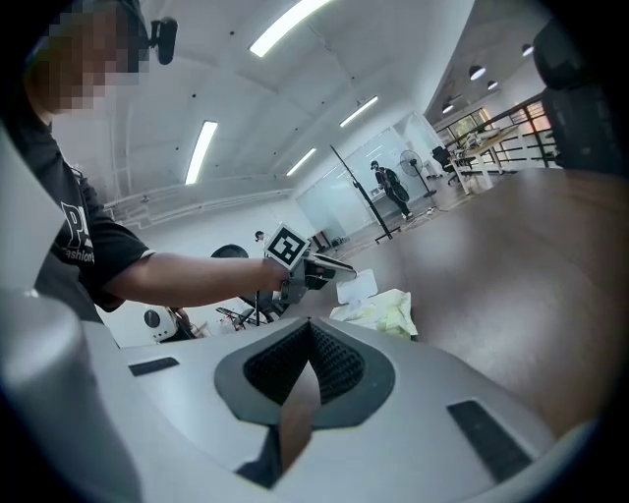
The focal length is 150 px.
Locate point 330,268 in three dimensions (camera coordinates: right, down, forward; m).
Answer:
(0.034, 0.043, 0.292)

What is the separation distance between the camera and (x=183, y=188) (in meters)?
2.717

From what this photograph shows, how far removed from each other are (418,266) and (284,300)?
350 mm

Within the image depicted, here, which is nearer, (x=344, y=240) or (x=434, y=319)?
(x=434, y=319)

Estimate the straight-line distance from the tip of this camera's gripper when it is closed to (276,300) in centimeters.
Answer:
21.9

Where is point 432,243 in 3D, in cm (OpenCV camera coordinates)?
(36.9, -1.1, 38.8)

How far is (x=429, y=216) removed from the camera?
2.336 metres

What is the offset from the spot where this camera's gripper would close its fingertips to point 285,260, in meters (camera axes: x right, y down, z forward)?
(-0.043, -0.028, 0.158)

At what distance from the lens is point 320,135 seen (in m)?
4.225

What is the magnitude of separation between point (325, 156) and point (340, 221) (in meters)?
2.313

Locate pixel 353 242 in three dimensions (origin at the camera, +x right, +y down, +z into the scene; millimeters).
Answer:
(1146, -136, 4203)

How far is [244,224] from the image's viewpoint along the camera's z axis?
3947 millimetres

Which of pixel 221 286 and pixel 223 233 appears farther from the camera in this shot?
pixel 223 233

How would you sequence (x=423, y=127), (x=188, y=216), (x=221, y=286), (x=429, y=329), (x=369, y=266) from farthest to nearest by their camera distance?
(x=423, y=127)
(x=188, y=216)
(x=369, y=266)
(x=221, y=286)
(x=429, y=329)

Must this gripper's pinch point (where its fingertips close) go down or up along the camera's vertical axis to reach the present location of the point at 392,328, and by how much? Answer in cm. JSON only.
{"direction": "down", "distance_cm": 7.0}

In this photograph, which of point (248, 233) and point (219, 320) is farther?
point (248, 233)

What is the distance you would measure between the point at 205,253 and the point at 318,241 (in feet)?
12.367

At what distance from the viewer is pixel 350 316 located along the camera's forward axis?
261mm

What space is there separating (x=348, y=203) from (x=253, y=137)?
3.479 metres

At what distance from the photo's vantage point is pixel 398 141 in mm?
3635

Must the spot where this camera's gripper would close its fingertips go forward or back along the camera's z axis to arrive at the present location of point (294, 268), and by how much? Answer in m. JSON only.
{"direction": "forward", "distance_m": 0.162}

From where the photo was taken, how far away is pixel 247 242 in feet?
12.483

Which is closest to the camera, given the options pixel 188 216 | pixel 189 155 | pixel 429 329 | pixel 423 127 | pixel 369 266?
pixel 429 329

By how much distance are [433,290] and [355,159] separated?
5083mm

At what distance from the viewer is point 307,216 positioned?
5599mm

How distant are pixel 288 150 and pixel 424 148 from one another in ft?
14.286

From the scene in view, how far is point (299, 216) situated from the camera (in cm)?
560.3
